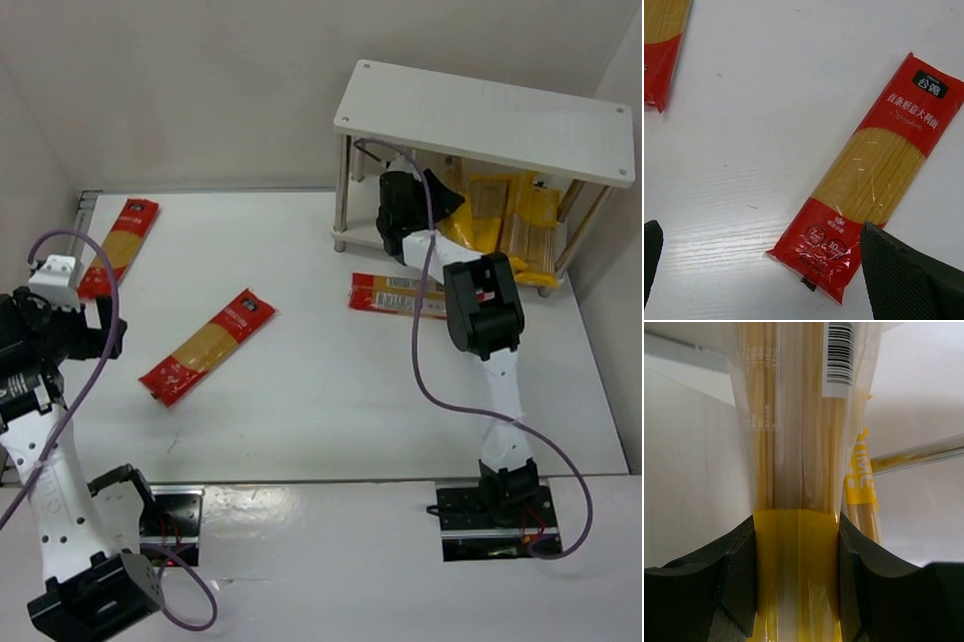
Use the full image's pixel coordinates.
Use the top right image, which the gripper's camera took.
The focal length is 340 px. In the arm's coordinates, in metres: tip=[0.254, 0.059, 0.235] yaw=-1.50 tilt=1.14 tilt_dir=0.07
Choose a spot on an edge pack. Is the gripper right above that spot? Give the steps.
Edge pack: pixel (647, 43)
Going straight down, the gripper lands at: (769, 257)
Offset right in the image: about -0.142 m
Offset up in the image: about 0.241 m
Image right, in the arm's axes = (cos(yaw), sin(yaw)) = (cos(-1.50), sin(-1.50)) = (0.071, -0.997)
Image up, in the arm's axes = (-sin(yaw), cos(yaw)) = (0.997, 0.071)
Move = offset right * image right + offset up * image up = -0.142 * (0.071, -0.997) + 0.241 * (0.997, 0.071) = (0.230, 0.159) m
Goal = tip + move = (0.254, 0.059) + (0.230, 0.159) = (0.484, 0.218) m
Distance to move = sqrt(0.230^2 + 0.159^2) = 0.280 m
Lined up (within 0.02 m)? 0.280 >= 0.02, so no
